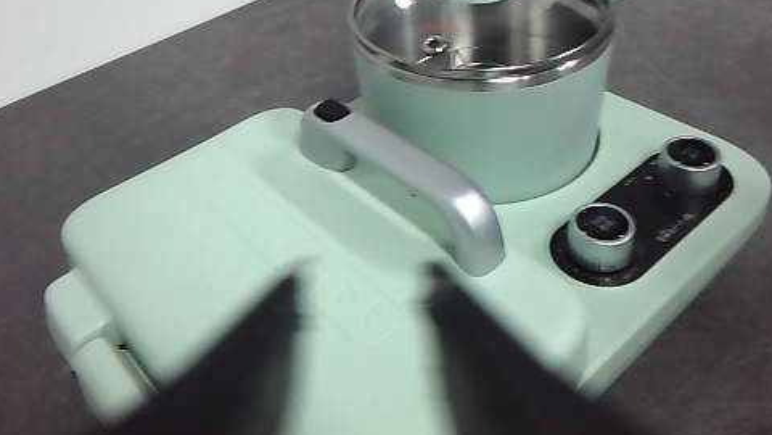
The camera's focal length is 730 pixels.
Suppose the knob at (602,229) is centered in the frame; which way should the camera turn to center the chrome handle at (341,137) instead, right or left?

Left.

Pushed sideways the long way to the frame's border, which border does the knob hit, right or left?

Left.

